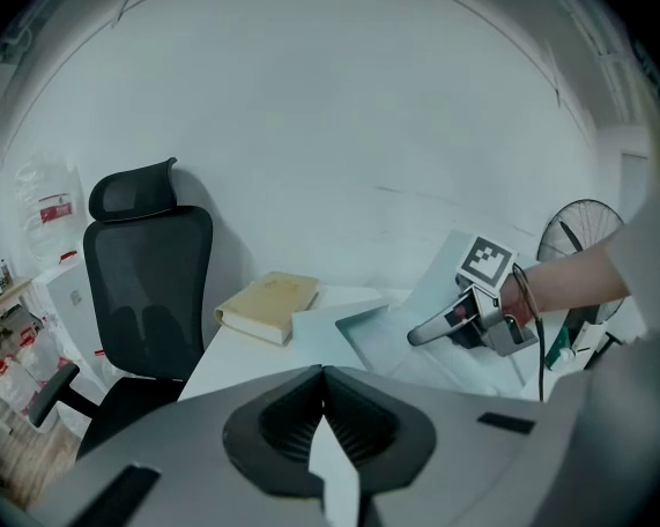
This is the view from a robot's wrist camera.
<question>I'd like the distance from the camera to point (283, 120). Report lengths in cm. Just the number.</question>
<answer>41.9</answer>
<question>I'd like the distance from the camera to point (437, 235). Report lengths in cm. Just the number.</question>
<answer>58.8</answer>
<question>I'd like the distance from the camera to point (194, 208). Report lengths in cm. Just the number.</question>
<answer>39.1</answer>
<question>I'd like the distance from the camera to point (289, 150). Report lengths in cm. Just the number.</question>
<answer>45.4</answer>
